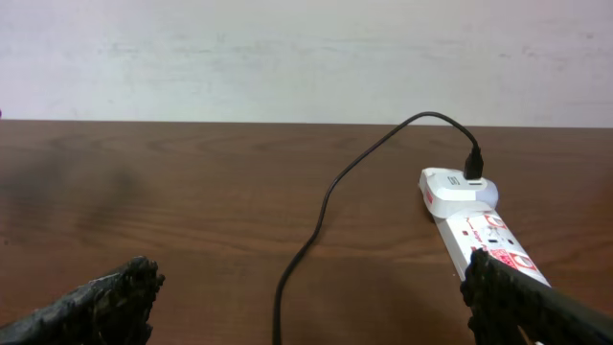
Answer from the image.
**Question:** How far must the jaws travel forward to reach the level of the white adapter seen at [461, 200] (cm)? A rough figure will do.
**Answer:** roughly 21 centimetres

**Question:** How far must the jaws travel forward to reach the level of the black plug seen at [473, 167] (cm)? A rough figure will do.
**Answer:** roughly 23 centimetres

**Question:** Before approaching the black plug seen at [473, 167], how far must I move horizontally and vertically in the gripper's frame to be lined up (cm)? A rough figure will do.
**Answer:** right by 18 centimetres, down by 6 centimetres

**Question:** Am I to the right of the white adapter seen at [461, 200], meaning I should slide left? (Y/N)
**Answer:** N

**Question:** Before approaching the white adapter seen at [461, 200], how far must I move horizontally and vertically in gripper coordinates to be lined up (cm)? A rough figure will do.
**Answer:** right by 16 centimetres, down by 9 centimetres

